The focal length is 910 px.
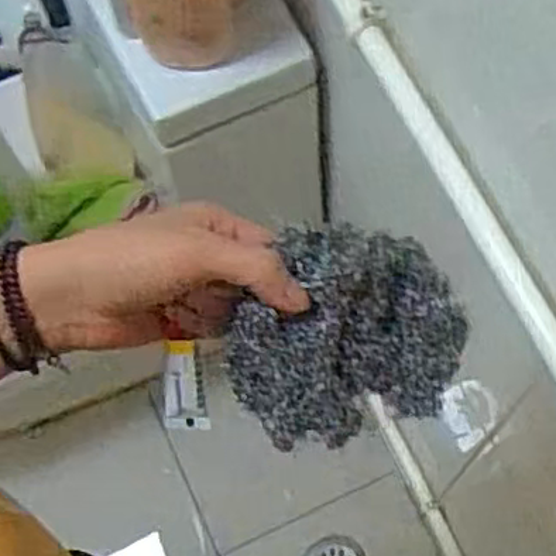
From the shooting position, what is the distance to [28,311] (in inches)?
16.59

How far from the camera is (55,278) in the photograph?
42.1 centimetres

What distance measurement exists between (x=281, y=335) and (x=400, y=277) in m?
0.070

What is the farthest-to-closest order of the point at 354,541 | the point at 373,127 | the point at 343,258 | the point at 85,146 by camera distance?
1. the point at 354,541
2. the point at 85,146
3. the point at 373,127
4. the point at 343,258

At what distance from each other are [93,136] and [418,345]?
676 millimetres

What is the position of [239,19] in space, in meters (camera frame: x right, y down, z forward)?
(-0.034, -0.237, 0.858)

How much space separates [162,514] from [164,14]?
0.819 meters

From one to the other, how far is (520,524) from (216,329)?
80.4 cm

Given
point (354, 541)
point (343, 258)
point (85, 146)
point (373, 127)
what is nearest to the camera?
point (343, 258)

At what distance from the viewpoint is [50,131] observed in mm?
1044

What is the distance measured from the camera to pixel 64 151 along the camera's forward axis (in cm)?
105.4

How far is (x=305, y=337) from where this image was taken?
0.423 m

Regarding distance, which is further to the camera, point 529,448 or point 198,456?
point 198,456

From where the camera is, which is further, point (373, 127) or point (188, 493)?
point (188, 493)

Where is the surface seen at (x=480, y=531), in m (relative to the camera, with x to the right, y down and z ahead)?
(0.261, 0.326, 1.142)

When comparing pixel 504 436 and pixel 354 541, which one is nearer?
pixel 504 436

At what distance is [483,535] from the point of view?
44.89 inches

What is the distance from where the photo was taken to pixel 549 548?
111.5cm

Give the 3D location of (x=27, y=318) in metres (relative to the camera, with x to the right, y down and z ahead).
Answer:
(-0.113, 0.019, 0.422)

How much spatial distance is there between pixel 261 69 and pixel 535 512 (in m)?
0.666

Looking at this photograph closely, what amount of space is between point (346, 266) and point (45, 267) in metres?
0.138

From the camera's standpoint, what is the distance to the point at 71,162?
3.466 ft

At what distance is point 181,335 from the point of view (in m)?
0.455
